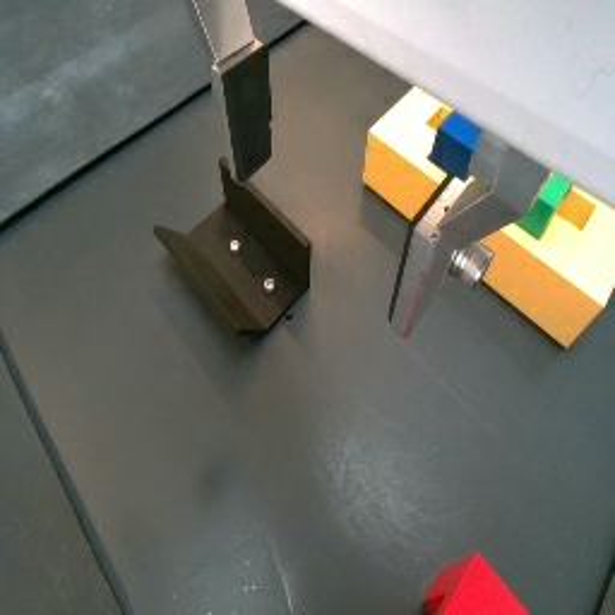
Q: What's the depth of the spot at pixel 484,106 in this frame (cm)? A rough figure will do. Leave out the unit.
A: 6
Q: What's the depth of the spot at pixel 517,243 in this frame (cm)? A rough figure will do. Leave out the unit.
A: 31
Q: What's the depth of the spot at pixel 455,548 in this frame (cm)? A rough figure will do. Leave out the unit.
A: 26
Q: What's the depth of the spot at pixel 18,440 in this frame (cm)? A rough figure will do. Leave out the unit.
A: 28
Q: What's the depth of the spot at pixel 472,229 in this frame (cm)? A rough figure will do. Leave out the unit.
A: 10
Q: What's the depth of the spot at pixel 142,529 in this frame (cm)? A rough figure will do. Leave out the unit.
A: 27
